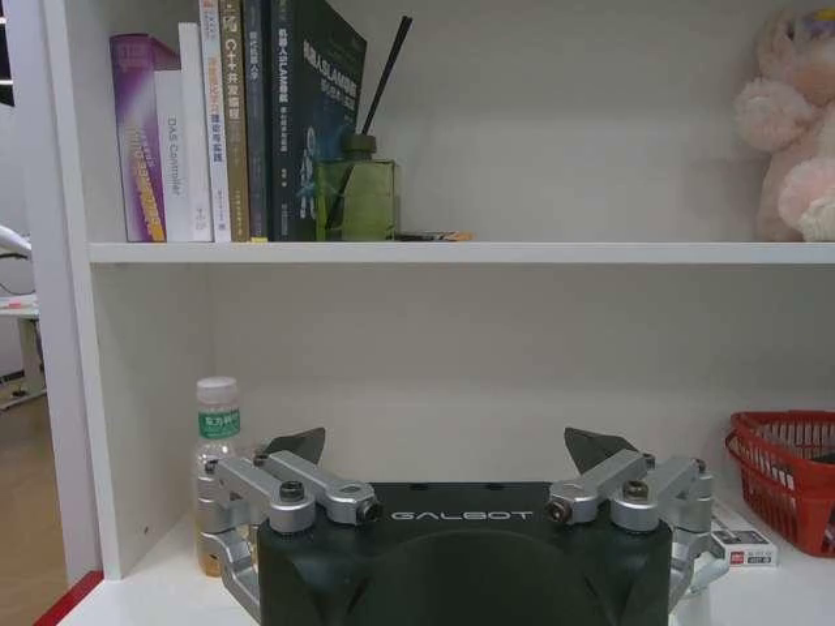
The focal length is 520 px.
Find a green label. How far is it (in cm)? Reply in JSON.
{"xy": [215, 424], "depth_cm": 52.7}
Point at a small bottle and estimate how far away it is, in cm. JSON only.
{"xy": [358, 188], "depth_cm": 57.3}
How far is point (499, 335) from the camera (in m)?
0.717
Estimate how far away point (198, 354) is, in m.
0.701
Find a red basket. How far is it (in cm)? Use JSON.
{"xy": [789, 488], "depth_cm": 57.3}
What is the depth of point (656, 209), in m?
0.681
